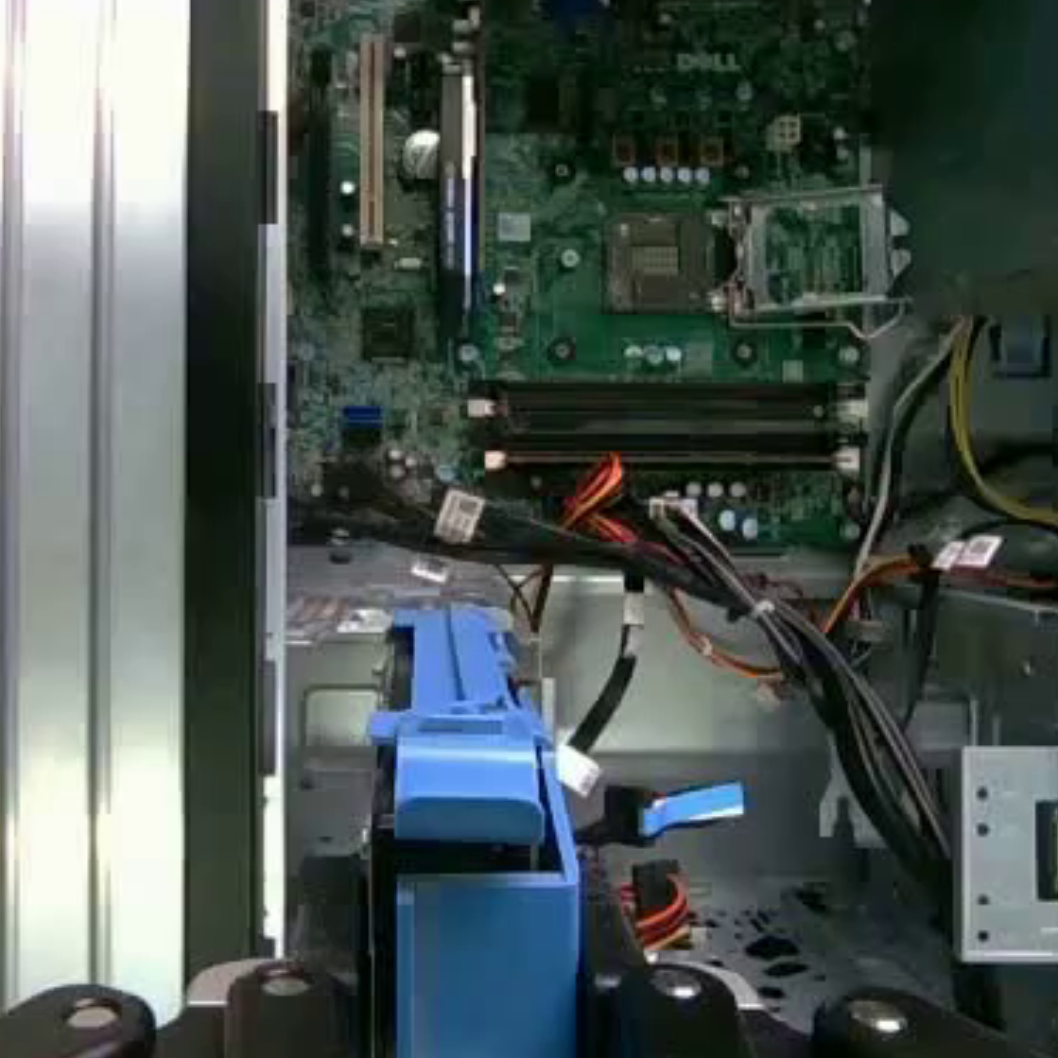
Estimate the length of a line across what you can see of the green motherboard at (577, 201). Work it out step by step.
True size ~ 19.6 cm
Edges: (562, 490), (588, 17)
Apparent size = sqrt((588 - 562)**2 + (490 - 17)**2) = 474 px
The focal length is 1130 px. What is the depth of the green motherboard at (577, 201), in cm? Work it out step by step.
Depth = focal length * true size / apparent size = 1130 * 19.6 / 474 = 46.7 cm
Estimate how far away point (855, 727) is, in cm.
36.6
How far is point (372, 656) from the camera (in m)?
0.472
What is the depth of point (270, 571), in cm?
31.2
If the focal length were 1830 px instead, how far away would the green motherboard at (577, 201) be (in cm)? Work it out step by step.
Depth = focal length * true size / apparent size = 1830 * 19.6 / 474 = 75.7 cm
